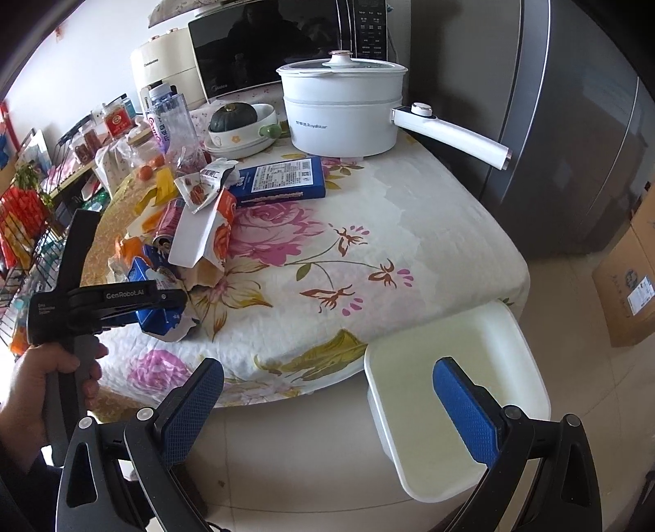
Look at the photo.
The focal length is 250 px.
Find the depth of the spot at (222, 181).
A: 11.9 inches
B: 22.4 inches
A
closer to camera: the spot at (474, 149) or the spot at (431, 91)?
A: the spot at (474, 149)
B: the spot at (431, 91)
A
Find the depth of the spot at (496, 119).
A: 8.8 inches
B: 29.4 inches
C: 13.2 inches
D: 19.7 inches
C
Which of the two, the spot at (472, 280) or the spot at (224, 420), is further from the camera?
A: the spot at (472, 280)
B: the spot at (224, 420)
B
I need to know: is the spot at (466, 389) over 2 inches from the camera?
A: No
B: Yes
B
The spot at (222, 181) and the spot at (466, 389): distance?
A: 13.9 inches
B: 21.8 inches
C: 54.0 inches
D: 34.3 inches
A
